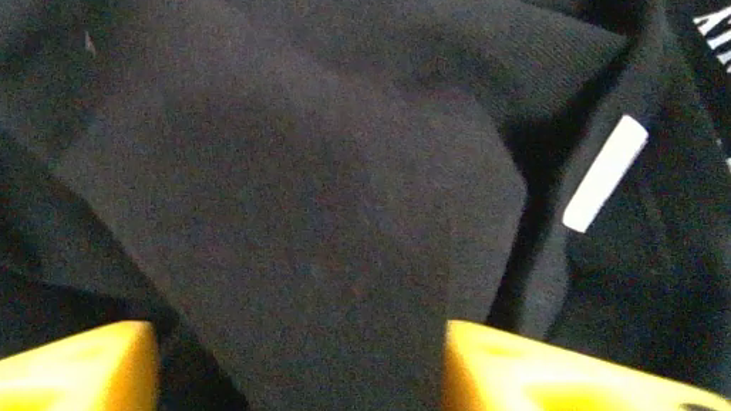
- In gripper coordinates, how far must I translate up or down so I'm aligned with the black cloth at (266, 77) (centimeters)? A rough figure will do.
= 4 up
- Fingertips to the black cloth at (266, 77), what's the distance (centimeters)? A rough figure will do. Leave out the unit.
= 5
